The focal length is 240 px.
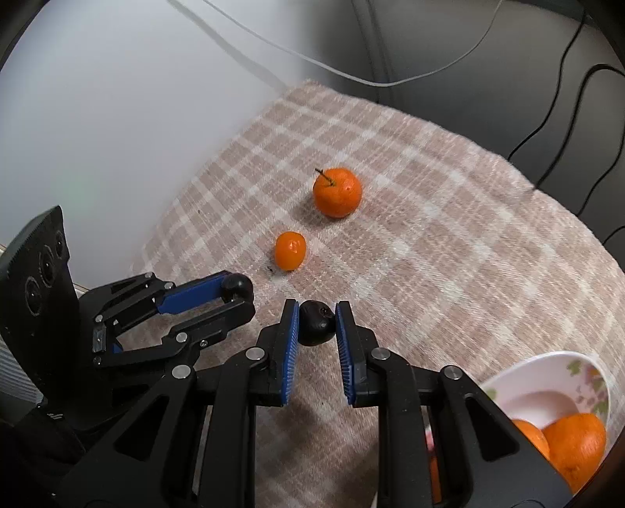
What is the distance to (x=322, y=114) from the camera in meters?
0.244

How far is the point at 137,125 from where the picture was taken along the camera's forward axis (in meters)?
0.192

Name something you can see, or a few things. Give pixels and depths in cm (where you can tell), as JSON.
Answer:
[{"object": "checked cloth", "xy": [449, 242], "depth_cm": 14.7}, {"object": "smaller orange fruit", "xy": [290, 250], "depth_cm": 17.0}, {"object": "white bowl", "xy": [546, 375]}, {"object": "larger mandarin", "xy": [338, 192], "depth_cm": 16.4}]

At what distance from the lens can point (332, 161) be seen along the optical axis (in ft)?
0.687

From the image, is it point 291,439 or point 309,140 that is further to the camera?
point 309,140

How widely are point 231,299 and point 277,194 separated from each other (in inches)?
4.38

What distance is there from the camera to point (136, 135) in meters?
0.199

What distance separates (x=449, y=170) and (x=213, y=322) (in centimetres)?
20.1

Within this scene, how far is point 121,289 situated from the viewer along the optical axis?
136 mm

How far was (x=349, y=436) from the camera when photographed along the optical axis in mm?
118

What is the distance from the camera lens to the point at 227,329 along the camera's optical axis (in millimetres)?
129

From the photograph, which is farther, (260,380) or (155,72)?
(155,72)

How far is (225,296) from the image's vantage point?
0.146m

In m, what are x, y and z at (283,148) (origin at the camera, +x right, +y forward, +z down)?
(-0.032, 0.241, -0.105)

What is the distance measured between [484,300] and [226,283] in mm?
168

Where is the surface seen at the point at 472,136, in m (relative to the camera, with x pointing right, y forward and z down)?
(0.249, 0.288, -0.173)

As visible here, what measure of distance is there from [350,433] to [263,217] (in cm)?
18.5

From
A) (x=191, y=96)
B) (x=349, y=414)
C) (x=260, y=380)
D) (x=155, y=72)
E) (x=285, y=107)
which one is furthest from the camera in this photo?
(x=285, y=107)
